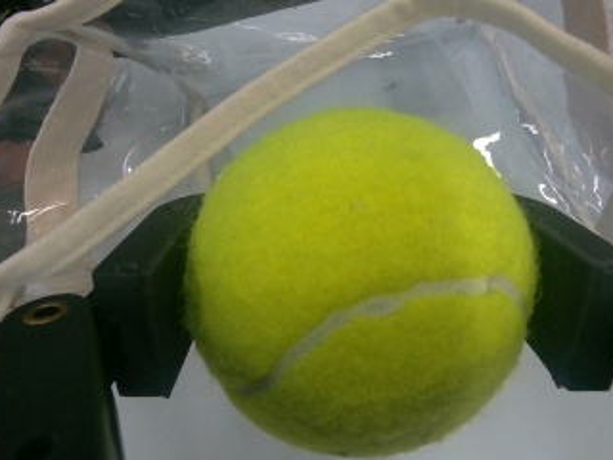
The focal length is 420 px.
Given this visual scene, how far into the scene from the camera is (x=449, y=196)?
0.235 feet

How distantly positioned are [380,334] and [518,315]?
2.8 centimetres

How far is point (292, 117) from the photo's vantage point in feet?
1.080

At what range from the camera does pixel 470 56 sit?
12.41 inches

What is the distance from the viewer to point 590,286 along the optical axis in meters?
0.072

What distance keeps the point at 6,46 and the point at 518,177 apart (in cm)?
28.0

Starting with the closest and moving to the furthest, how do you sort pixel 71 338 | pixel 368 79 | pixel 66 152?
pixel 71 338, pixel 66 152, pixel 368 79

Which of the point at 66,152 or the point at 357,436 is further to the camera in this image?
the point at 66,152

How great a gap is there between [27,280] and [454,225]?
0.376 feet

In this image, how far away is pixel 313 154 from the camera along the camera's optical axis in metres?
0.077

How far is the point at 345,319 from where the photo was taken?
0.067 metres

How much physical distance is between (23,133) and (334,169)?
0.227m

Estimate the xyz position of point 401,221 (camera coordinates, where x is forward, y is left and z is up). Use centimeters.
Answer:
(6.9, -1.6, 0.1)

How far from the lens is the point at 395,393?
6.9 centimetres

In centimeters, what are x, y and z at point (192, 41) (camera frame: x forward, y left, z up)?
(36.7, 10.0, 16.6)

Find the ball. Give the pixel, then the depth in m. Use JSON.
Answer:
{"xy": [361, 278], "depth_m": 0.067}

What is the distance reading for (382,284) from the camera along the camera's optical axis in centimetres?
6.7

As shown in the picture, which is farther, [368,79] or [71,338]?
[368,79]
